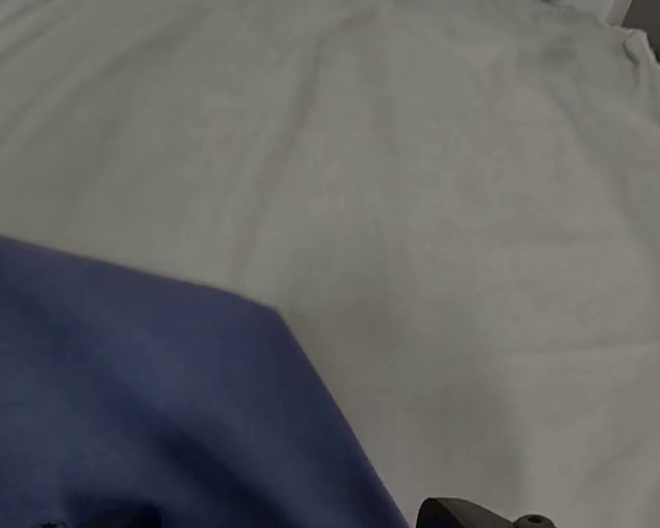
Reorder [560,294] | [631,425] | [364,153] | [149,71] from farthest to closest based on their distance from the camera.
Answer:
[149,71] > [364,153] > [560,294] > [631,425]

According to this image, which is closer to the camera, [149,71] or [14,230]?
[14,230]

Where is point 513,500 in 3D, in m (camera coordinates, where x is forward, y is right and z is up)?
(0.119, 0.062, -0.075)

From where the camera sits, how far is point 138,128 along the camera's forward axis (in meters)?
0.208

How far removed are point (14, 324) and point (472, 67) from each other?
0.334 meters

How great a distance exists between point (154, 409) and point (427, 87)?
24.9cm

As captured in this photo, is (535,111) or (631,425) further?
(535,111)

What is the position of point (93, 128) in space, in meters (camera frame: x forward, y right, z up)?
(0.206, -0.126, 0.077)

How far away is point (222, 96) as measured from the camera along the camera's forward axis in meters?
0.233

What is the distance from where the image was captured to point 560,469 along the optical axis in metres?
0.127

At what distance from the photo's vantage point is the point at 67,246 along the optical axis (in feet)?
0.514

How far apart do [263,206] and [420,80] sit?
163mm

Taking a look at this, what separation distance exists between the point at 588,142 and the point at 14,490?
1.188ft

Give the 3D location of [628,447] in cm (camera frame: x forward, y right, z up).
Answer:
(13.3, 11.9, -6.7)

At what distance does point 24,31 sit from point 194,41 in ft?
0.610

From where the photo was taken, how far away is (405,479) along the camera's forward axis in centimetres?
12.1

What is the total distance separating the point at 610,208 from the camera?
219 millimetres

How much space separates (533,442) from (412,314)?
2.54 inches

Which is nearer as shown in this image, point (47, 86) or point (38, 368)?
point (38, 368)

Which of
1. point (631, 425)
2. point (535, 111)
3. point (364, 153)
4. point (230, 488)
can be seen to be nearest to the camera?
point (230, 488)

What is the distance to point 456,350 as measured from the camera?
151mm

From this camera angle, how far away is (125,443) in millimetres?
118

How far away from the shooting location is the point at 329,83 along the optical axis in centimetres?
25.5
